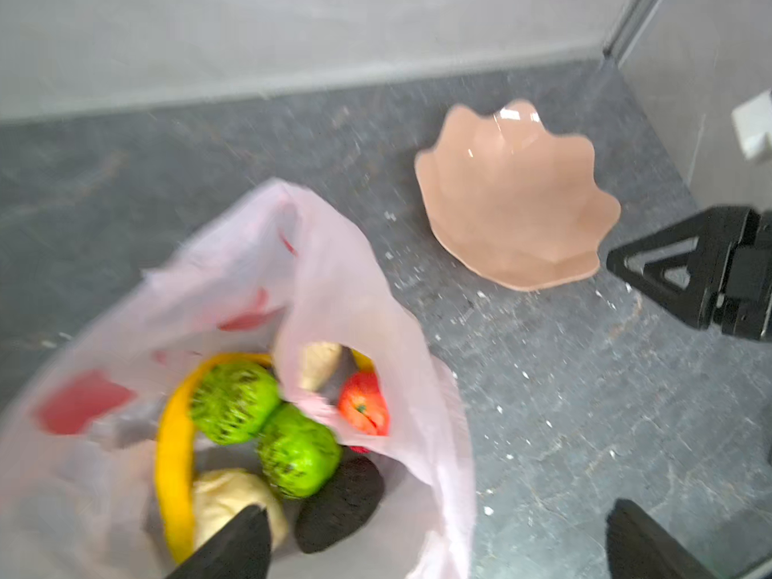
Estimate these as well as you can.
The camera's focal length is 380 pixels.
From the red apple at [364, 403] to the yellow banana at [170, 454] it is 0.175 m.
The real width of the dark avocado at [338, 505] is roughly 0.047 m.
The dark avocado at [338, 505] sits 0.332 m from the camera.
